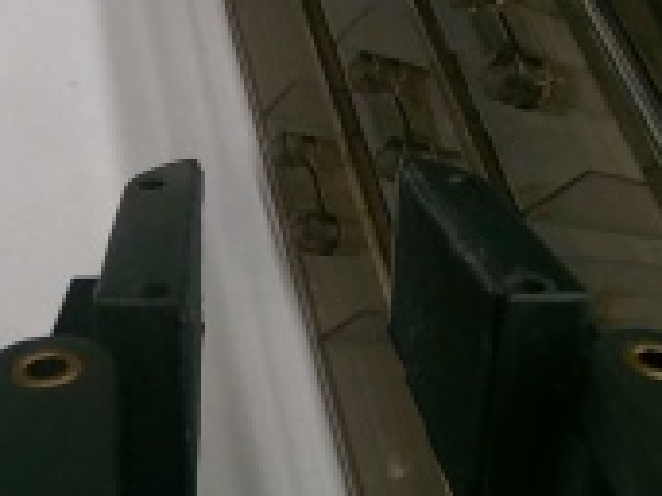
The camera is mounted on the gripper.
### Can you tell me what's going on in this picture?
Two dark gripper fingers point toward a row of brownish, see-through panels with small protruding fittings, next to a plain whitish surface.

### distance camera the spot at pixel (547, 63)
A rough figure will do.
18cm

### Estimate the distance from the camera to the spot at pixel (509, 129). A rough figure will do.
18cm

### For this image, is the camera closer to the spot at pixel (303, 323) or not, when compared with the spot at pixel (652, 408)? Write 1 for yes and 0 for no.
0

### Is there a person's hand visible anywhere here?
No, there is no person's hand in view.

